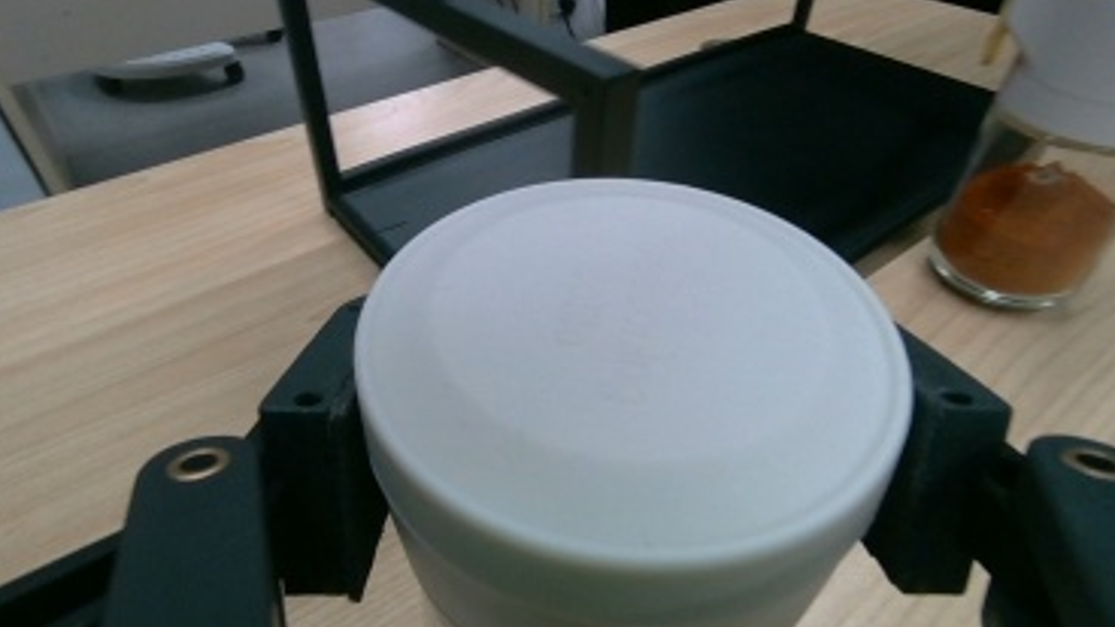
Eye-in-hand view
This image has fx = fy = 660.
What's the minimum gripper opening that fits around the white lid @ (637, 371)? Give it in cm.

5.6

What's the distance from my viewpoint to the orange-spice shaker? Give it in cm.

26.4

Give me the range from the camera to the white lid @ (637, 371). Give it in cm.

6.7

